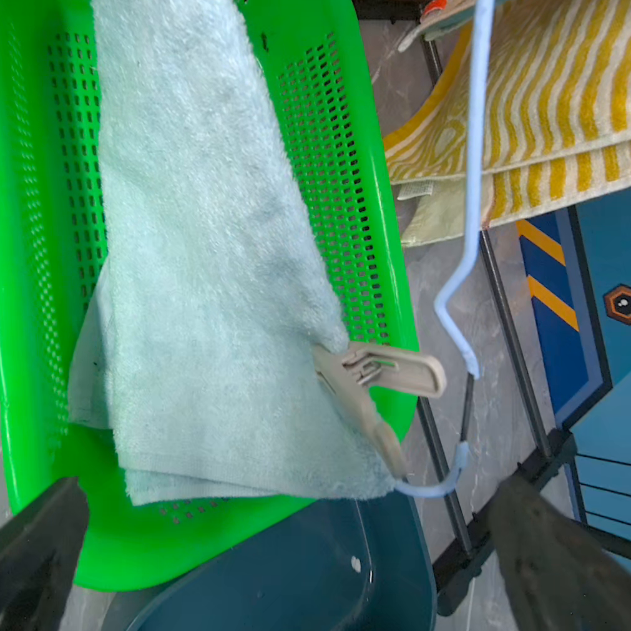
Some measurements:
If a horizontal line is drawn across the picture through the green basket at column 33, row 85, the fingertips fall below it.
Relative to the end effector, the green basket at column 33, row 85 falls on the left.
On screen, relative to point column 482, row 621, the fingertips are higher.
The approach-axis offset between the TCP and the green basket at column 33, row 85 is 24.4 centimetres.
